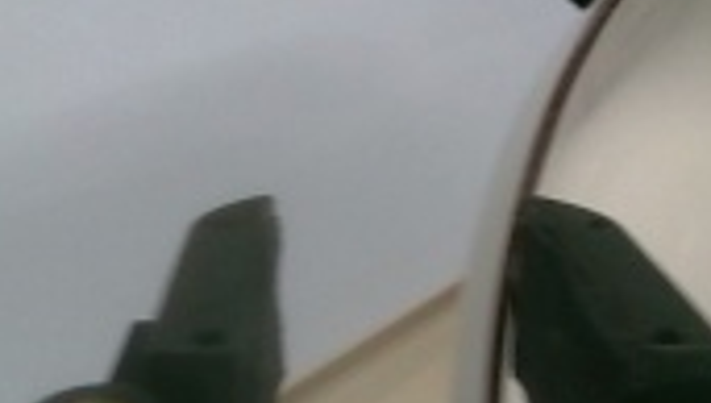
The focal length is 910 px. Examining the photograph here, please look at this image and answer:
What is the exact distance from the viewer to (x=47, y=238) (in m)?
0.275

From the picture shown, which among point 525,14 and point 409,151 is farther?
point 525,14

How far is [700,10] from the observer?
172 mm

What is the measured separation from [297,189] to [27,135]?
0.326ft

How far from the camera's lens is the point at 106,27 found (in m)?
0.352

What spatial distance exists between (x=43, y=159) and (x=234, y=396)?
241 mm

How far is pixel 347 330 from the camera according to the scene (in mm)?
303

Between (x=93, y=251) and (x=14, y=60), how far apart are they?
87mm

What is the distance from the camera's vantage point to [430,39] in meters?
0.456

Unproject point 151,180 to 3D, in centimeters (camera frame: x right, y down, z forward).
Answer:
(-7.1, -0.7, 31.0)

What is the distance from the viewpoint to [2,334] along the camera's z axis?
0.811ft

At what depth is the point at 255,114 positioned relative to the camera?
0.359 m

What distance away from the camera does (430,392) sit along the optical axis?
300 mm

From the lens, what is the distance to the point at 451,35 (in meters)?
0.470

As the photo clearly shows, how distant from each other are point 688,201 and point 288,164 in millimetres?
188

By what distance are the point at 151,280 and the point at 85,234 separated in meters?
0.026

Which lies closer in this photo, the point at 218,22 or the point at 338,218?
the point at 338,218

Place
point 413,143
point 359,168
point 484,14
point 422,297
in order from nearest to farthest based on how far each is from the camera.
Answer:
point 422,297
point 359,168
point 413,143
point 484,14

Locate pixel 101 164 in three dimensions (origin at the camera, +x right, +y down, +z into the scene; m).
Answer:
(-0.087, -0.013, 0.305)

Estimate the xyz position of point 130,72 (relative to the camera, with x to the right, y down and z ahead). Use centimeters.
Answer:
(-8.6, -4.9, 34.2)

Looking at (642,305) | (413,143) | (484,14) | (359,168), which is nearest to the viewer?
(642,305)

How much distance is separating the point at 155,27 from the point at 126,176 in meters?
0.087

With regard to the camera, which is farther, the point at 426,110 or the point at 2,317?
the point at 426,110
